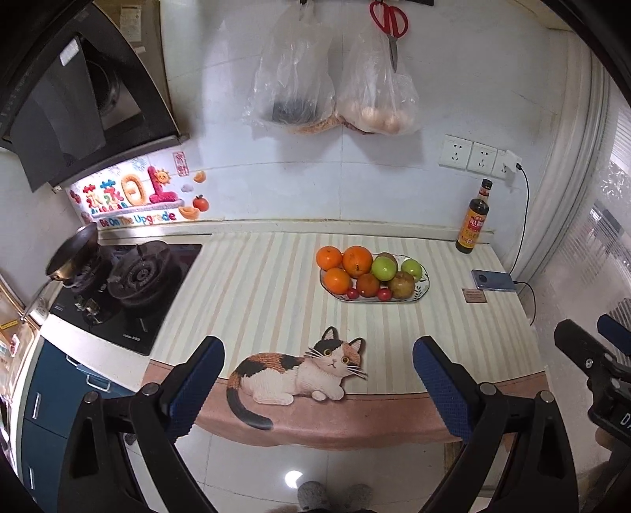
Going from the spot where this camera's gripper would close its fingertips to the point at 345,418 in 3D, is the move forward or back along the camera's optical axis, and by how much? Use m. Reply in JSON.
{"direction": "forward", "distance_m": 0.245}

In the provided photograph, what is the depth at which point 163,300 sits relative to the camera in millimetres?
566

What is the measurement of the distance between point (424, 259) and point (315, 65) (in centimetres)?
57.1

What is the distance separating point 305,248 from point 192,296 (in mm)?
344

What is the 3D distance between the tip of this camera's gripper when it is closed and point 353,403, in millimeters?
347

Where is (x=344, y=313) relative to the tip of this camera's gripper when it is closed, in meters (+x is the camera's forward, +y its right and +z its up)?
(0.409, 0.062, -0.068)

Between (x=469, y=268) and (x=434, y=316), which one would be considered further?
(x=469, y=268)

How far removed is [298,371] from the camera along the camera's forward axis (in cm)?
44.4

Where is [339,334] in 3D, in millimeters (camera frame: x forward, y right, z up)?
(501, 47, -141)

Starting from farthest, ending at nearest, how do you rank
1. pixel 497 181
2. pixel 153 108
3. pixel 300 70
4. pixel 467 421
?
pixel 497 181 → pixel 153 108 → pixel 300 70 → pixel 467 421

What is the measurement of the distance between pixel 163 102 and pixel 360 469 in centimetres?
146.7

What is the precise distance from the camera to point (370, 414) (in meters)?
0.378

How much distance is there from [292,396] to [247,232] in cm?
52.9

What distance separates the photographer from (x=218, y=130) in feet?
1.709

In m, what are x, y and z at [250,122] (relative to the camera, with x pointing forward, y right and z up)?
(0.505, -0.165, 0.361)

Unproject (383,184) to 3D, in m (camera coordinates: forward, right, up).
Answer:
(0.617, 0.180, 0.229)

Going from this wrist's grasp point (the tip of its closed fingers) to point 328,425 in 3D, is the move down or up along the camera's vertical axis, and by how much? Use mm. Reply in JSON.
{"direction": "down", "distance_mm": 246}

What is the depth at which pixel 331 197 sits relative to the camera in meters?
0.664

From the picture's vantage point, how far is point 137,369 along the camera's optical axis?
42.2 cm

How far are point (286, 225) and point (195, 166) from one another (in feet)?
1.101

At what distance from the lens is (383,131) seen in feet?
1.399

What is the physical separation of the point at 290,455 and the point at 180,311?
2.810ft

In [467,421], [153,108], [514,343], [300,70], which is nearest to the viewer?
[467,421]

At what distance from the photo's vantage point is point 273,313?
0.542 meters

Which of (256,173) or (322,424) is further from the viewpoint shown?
(256,173)

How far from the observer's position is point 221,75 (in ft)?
1.337

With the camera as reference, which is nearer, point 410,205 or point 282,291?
point 282,291
